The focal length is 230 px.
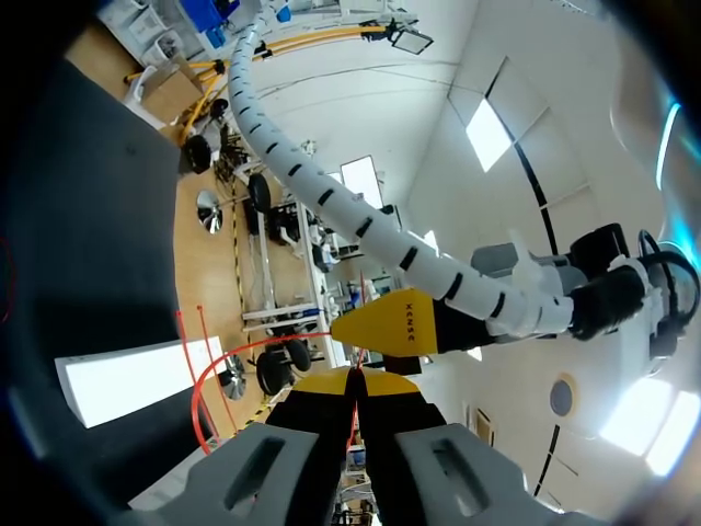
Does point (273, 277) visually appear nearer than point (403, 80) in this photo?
No

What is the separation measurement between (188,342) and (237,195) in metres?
2.296

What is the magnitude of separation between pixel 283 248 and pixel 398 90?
2.719 metres

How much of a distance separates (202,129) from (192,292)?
120.5 centimetres

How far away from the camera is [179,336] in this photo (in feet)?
1.102

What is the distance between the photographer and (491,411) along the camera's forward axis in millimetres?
2625

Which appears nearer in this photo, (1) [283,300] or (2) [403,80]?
(2) [403,80]

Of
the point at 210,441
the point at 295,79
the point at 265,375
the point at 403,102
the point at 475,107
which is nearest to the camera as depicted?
the point at 210,441

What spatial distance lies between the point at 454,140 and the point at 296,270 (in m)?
3.167

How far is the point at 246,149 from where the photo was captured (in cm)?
226.4

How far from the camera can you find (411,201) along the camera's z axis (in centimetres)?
537.0

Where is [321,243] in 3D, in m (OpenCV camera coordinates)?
(-0.302, -0.209, 1.984)

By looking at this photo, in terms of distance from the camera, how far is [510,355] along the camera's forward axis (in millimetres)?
2170

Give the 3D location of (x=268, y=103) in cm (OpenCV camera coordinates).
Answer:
(-92.2, -173.4, 185.9)

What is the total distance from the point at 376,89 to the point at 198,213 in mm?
2211

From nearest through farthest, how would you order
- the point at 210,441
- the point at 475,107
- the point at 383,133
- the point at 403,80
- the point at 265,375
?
1. the point at 210,441
2. the point at 265,375
3. the point at 475,107
4. the point at 403,80
5. the point at 383,133

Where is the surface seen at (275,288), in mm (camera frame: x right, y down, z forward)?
(-1039, 267, 2842)

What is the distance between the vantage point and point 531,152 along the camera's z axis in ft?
4.181

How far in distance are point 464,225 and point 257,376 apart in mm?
3019

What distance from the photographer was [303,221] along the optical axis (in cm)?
186.5

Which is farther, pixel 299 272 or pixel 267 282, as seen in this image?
pixel 299 272

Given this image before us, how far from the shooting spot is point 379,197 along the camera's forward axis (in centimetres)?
223.6

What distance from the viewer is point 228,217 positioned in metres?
1.901
